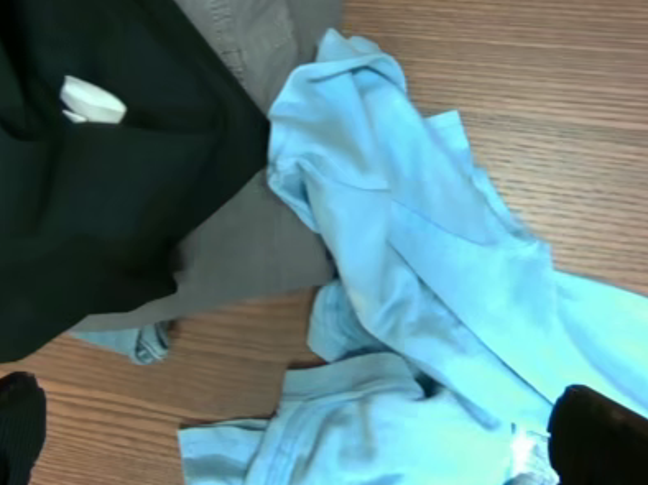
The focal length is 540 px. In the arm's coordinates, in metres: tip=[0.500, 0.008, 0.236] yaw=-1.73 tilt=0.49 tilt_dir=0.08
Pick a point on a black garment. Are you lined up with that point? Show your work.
Black garment: pixel (20, 212)
Where the gripper would land: (344, 285)
Gap right in the picture: about -0.153 m
Gap up in the picture: about 0.035 m
Picture right, in the arm's axes = (cos(yaw), sin(yaw)) = (cos(-1.73), sin(-1.73)) = (-0.159, -0.987)
Picture up, in the arm's axes = (-sin(yaw), cos(yaw)) = (0.987, -0.159)
Move = gap right * picture right + gap up * picture up = -0.153 * (-0.159, -0.987) + 0.035 * (0.987, -0.159) = (0.059, 0.145) m
New position = tip + move = (0.500, 0.008) + (0.059, 0.145) = (0.559, 0.153) m
Length of the move = sqrt(0.059^2 + 0.145^2) = 0.157 m
Lined up (within 0.02 m)? 0.157 >= 0.02, so no
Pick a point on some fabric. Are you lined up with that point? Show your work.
Fabric: pixel (451, 296)
Where the gripper would land: (344, 285)
Gap right in the picture: about 0.059 m
Gap up in the picture: about -0.008 m
Picture right, in the arm's axes = (cos(yaw), sin(yaw)) = (cos(-1.73), sin(-1.73)) = (-0.159, -0.987)
Picture up, in the arm's axes = (-sin(yaw), cos(yaw)) = (0.987, -0.159)
Move = gap right * picture right + gap up * picture up = 0.059 * (-0.159, -0.987) + (-0.008) * (0.987, -0.159) = (-0.017, -0.057) m
New position = tip + move = (0.500, 0.008) + (-0.017, -0.057) = (0.483, -0.049) m
Length of the move = sqrt((-0.017)^2 + (-0.057)^2) = 0.059 m
Lined up (within 0.02 m)? 0.059 >= 0.02, so no
